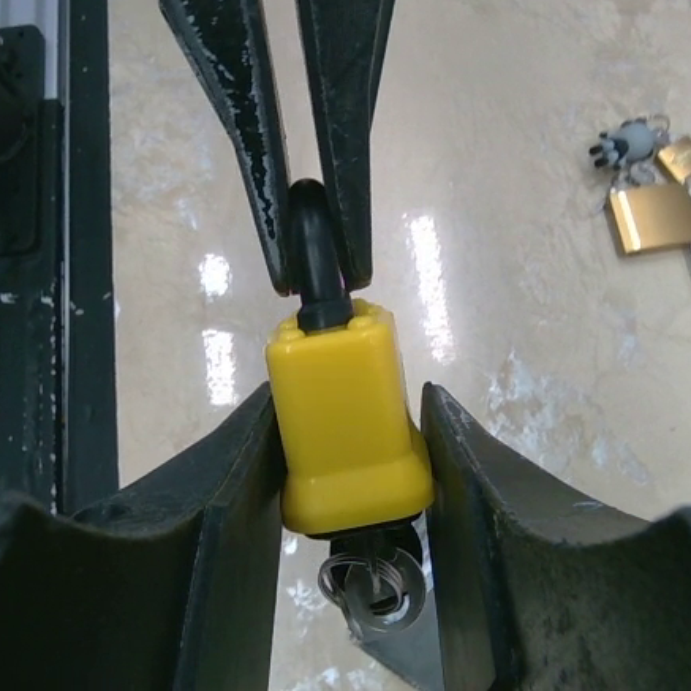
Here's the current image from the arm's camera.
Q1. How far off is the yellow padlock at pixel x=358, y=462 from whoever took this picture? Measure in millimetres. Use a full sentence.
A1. The yellow padlock at pixel x=358, y=462 appears at a camera distance of 110 mm.

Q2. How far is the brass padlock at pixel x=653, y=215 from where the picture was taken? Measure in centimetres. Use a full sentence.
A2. From the viewpoint of this photo, the brass padlock at pixel x=653, y=215 is 42.5 cm away.

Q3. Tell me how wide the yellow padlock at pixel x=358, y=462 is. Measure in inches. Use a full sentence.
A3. The width across the yellow padlock at pixel x=358, y=462 works out to 0.9 in.

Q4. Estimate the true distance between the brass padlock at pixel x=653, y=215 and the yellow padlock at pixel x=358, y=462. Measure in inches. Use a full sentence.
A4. The straight-line distance between the brass padlock at pixel x=653, y=215 and the yellow padlock at pixel x=358, y=462 is 15.2 in.

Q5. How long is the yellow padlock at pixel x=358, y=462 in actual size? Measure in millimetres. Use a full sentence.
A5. The real-world length of the yellow padlock at pixel x=358, y=462 comes to approximately 35 mm.

